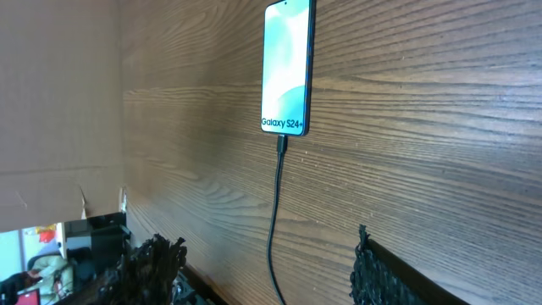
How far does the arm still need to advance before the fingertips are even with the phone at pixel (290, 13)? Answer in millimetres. 280 mm
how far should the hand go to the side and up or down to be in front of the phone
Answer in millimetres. 24 mm right; 84 mm up
